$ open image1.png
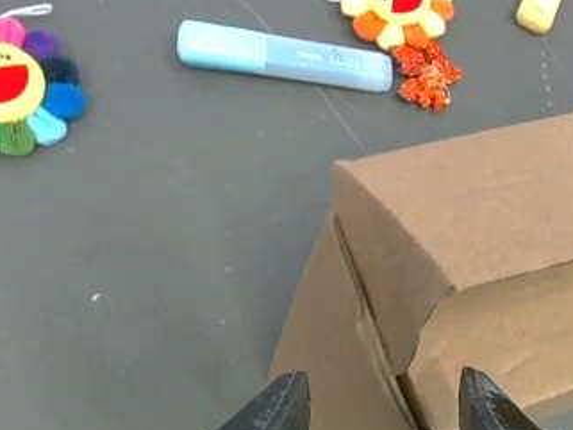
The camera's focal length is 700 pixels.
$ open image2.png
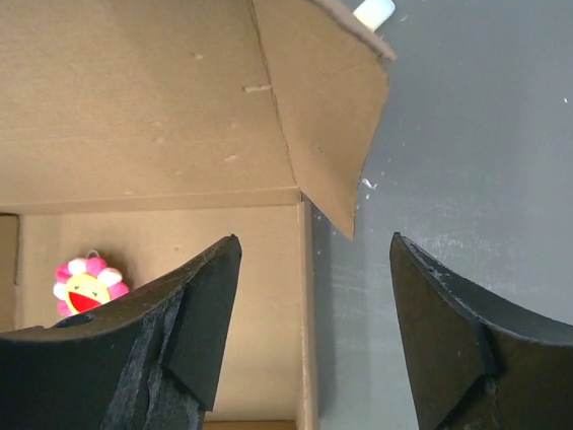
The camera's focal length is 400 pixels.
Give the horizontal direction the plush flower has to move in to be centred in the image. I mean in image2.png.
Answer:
Right.
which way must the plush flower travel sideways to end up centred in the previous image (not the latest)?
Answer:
Right.
